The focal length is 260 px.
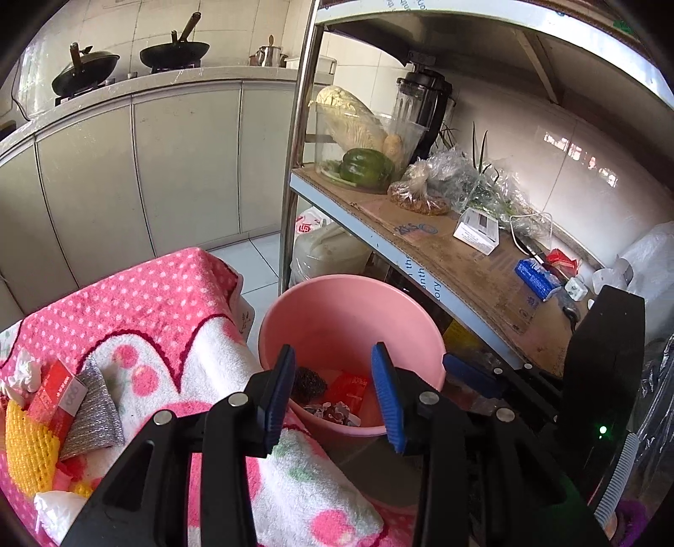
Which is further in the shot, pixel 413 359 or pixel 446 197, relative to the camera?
pixel 446 197

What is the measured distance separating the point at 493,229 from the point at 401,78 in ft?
1.394

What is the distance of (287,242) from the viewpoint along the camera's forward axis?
66.8cm

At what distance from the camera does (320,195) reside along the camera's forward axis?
1.567 ft

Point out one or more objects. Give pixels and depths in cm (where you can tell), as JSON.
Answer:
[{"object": "red carton", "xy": [53, 398]}, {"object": "metal shelf", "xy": [442, 257], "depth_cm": 33.3}, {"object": "yellow foam net", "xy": [28, 455]}, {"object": "pink bucket", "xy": [352, 303], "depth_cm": 39.4}, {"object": "towel-covered worktop", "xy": [177, 320], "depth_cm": 23.0}]

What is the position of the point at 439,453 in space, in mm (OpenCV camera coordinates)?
(27, 43, 53)

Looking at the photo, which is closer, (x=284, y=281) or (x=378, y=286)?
(x=378, y=286)

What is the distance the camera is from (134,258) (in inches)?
32.02

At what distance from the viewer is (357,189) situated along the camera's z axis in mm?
463

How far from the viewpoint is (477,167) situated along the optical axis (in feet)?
1.695

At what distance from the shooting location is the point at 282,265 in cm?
71.6

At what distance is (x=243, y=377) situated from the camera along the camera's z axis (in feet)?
0.630

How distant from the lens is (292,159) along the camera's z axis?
0.527m

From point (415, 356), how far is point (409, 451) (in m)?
0.309

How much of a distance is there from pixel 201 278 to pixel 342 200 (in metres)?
0.277

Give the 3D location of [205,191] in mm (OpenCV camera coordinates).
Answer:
(-500, -366, 868)

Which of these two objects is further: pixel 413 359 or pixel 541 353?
pixel 413 359

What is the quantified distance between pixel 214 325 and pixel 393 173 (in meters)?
0.418
